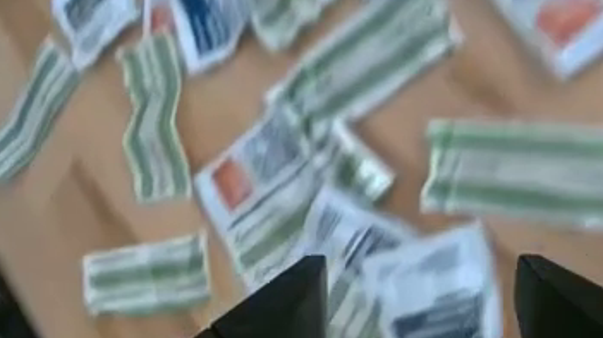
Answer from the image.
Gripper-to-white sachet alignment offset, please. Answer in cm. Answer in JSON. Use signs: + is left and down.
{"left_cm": -1.0, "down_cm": 6.5}
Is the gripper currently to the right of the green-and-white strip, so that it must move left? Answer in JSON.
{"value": false}
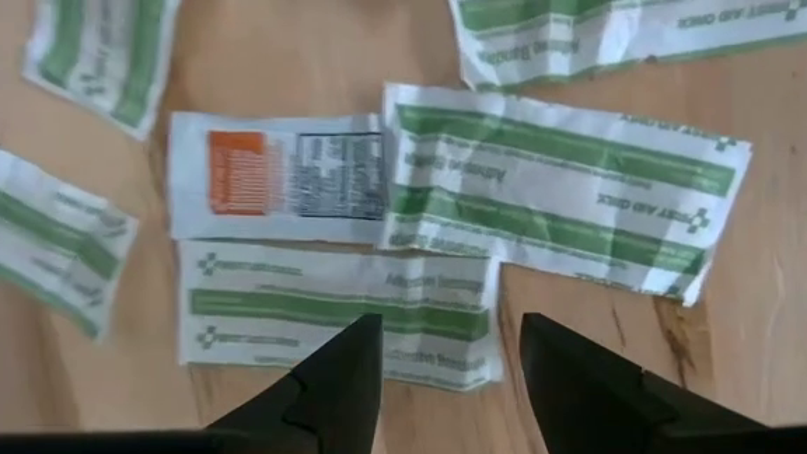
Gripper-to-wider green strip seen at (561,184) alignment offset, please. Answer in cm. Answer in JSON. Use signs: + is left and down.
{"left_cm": -2.4, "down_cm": -3.3}
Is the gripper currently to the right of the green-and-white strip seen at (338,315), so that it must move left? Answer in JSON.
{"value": true}
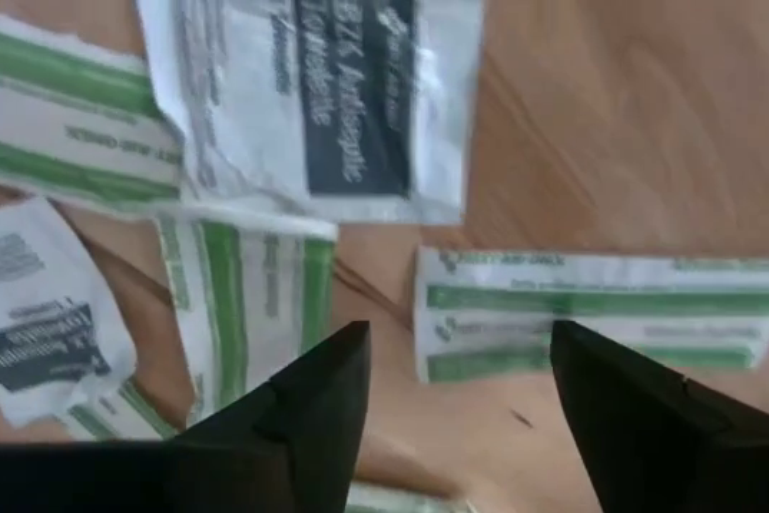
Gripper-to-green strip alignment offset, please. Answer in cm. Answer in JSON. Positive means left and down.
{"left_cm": -3.5, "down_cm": -0.4}
